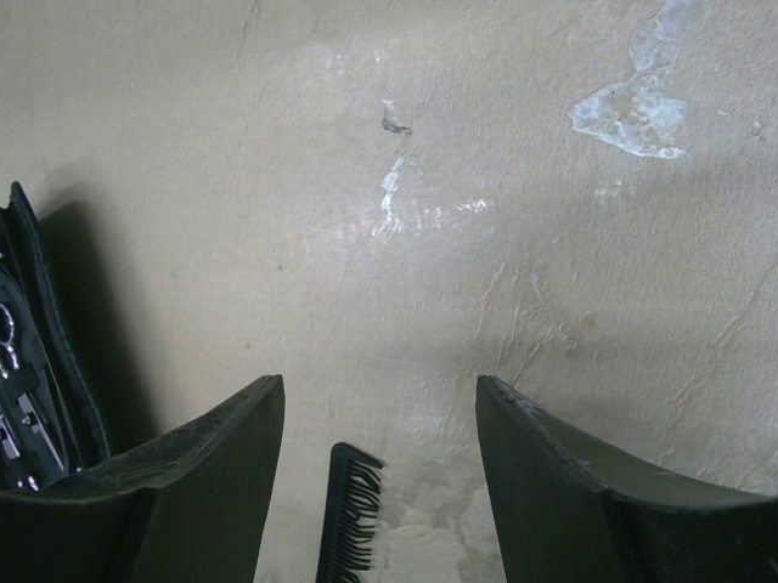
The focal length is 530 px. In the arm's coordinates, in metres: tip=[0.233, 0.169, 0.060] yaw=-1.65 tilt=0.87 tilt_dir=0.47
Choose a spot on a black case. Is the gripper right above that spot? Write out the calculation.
Black case: at (15, 258)
Where the gripper would land: (450, 359)
Error right in the picture ≈ -0.209 m
Error up in the picture ≈ 0.034 m
Picture right, in the arm's axes = (cos(yaw), sin(yaw)) = (cos(-1.65), sin(-1.65)) = (-0.079, -0.997)
Picture up, in the arm's axes = (-sin(yaw), cos(yaw)) = (0.997, -0.079)
Move = error right × picture right + error up × picture up = -0.209 × (-0.079, -0.997) + 0.034 × (0.997, -0.079) = (0.050, 0.206) m
New position = tip + move = (0.233, 0.169) + (0.050, 0.206) = (0.283, 0.375) m
Length of the move = √(0.050² + 0.206²) = 0.212 m
Lined up (within 0.02 m)? 0.212 ≥ 0.02, so no
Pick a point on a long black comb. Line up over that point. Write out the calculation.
Long black comb: at (350, 504)
Where the gripper would land: (450, 359)
Error right in the picture ≈ -0.046 m
Error up in the picture ≈ -0.068 m
Picture right, in the arm's axes = (cos(yaw), sin(yaw)) = (cos(-1.65), sin(-1.65)) = (-0.079, -0.997)
Picture up, in the arm's axes = (-sin(yaw), cos(yaw)) = (0.997, -0.079)
Move = error right × picture right + error up × picture up = -0.046 × (-0.079, -0.997) + (-0.068) × (0.997, -0.079) = (-0.064, 0.051) m
New position = tip + move = (0.233, 0.169) + (-0.064, 0.051) = (0.169, 0.220) m
Length of the move = √((-0.064)² + 0.051²) = 0.082 m
Lined up before moving (within 0.02 m)? 0.082 ≥ 0.02, so no
